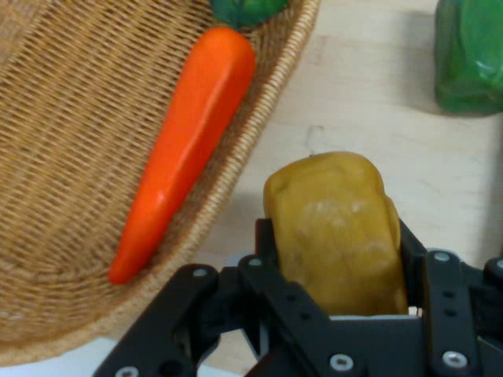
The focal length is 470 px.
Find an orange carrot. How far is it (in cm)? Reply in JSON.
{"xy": [184, 149], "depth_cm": 29.4}
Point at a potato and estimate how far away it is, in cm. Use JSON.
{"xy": [338, 232], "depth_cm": 16.6}
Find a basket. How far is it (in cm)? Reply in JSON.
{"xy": [62, 126], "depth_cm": 34.2}
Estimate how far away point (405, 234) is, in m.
0.171
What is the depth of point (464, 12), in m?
0.264
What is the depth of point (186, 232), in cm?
24.5
